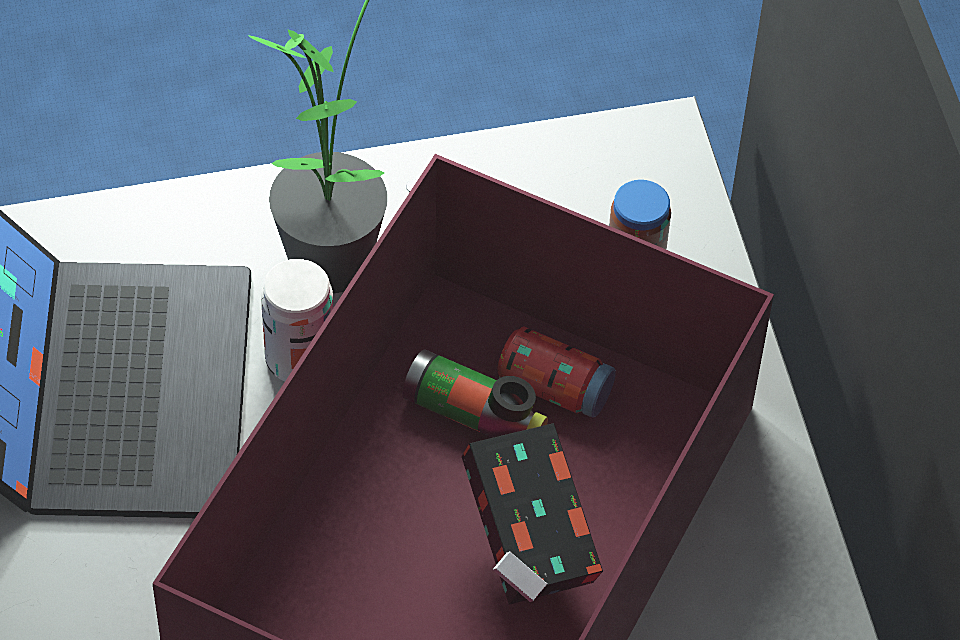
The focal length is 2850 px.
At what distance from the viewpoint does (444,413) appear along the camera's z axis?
3.12 meters

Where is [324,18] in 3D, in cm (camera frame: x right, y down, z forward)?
(-23.6, -45.7, 432.4)

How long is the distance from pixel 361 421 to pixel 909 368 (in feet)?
1.99

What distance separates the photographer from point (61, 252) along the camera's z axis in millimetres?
3271

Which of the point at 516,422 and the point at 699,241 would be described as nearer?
the point at 516,422

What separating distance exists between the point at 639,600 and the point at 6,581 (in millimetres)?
671

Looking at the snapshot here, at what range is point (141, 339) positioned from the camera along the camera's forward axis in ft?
10.47

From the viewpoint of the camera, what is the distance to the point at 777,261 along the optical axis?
11.339 feet

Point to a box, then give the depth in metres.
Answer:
[532,508], 2.958 metres

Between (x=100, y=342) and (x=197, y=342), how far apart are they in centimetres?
10.8

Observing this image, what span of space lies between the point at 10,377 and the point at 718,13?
1.62 m

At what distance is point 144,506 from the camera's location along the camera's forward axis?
306.8cm

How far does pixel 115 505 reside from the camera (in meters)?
3.07

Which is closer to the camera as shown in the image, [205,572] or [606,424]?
[205,572]

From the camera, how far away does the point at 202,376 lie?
316.5 centimetres

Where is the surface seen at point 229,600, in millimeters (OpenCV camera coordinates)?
(-265, 296, 3016)

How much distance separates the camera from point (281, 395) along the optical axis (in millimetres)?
2907

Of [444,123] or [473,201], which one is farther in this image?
[444,123]
